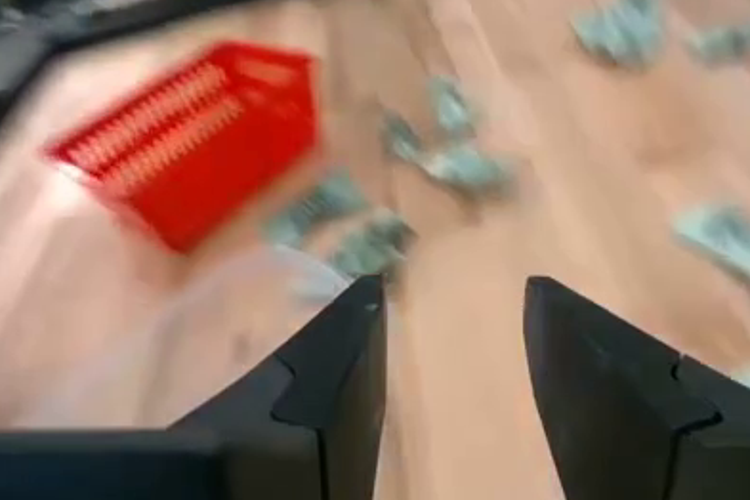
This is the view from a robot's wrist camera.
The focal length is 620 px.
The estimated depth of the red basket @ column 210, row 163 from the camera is 35.4 cm.
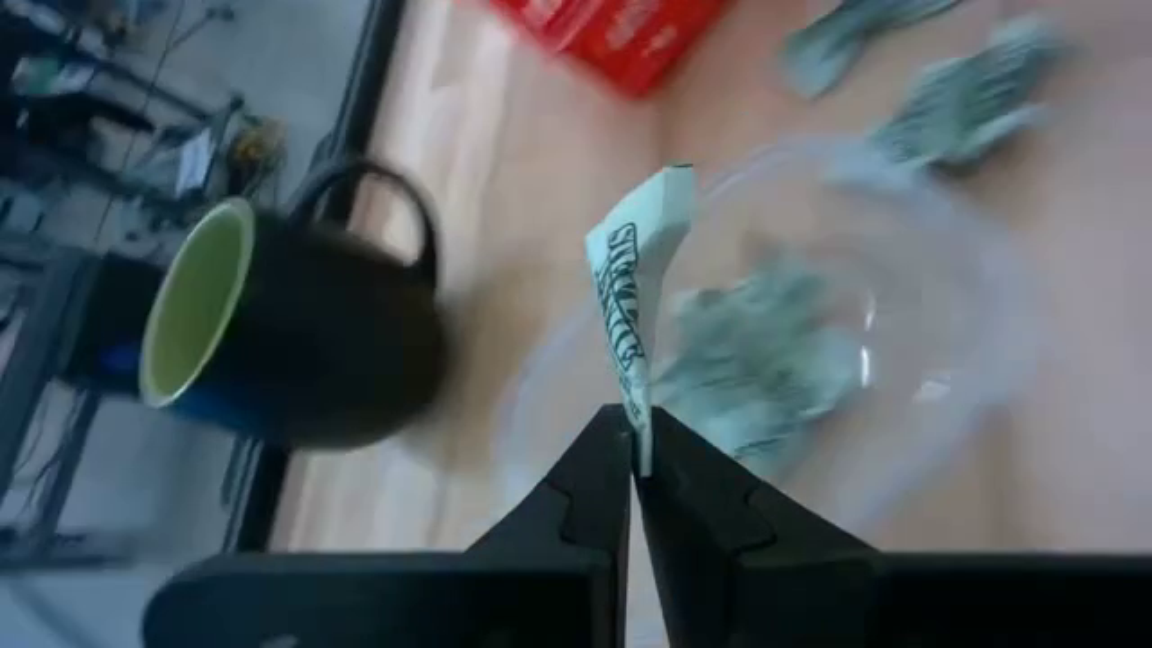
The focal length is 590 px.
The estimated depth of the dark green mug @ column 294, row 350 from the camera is 21.8 cm.
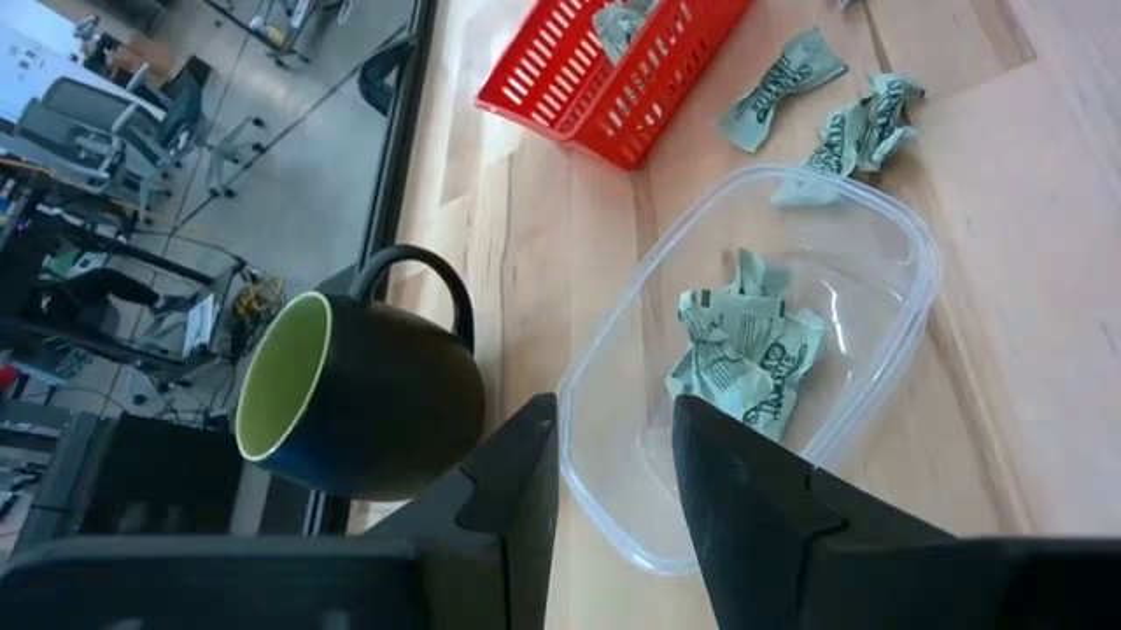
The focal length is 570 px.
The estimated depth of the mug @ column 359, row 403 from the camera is 25.3 cm.
